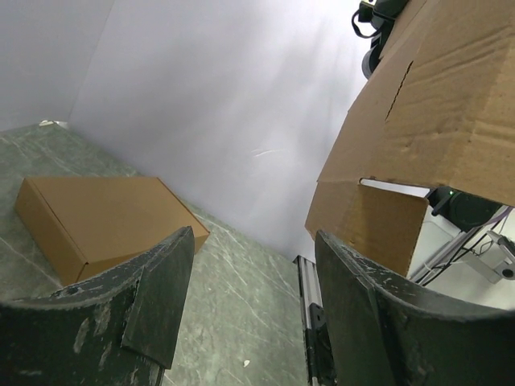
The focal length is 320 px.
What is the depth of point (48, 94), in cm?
68.3
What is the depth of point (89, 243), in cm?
42.7
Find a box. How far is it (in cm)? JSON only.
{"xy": [90, 223], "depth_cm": 45.8}
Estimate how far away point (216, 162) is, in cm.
81.3
